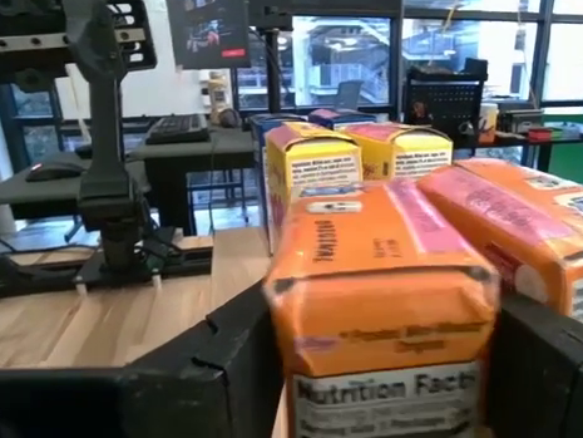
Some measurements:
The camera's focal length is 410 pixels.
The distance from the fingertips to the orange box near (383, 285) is 39mm.
